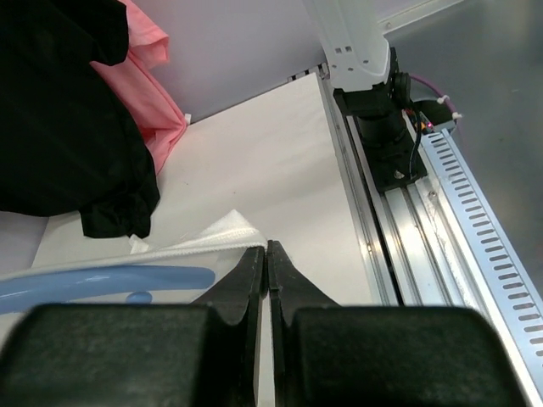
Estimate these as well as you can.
**Question:** Give the 3D distance separating the spot at (222, 51) and the spot at (254, 306).
**Answer:** 72.2 centimeters

**Question:** The spot at (506, 267) and the spot at (247, 165): which is further from the camera?
**Answer:** the spot at (247, 165)

**Question:** what's the real distance the spot at (215, 103) to the spot at (2, 108)
**Answer:** 41.1 centimeters

**Question:** Depth estimate for the spot at (2, 108), please.
**Answer:** 51.3 centimeters

**Question:** Find the distance between the spot at (247, 165) and the spot at (506, 267).
**Answer:** 41.9 centimeters

**Question:** Camera-to-spot at (215, 103) range?
**Answer:** 79.1 centimeters

**Question:** Camera distance of the spot at (254, 306)?
**Answer:** 7.8 centimeters

**Question:** From where this photo was taken, how far away is the spot at (222, 51)?
**Answer:** 69.9 centimeters

